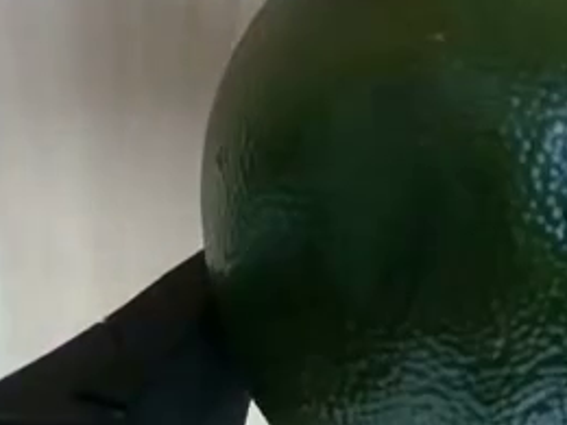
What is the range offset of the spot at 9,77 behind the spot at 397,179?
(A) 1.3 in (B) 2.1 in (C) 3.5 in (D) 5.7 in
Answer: B
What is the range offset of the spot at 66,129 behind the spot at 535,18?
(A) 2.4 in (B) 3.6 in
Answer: A
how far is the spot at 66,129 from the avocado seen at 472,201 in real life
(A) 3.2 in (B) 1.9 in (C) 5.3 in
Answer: A
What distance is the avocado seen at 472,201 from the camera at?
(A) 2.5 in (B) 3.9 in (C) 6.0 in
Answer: A
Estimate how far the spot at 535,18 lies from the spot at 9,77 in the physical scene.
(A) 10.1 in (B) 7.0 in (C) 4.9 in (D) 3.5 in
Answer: D
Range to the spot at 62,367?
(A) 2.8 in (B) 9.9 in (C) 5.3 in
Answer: A
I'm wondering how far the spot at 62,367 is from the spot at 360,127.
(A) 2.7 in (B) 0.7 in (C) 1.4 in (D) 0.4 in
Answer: C
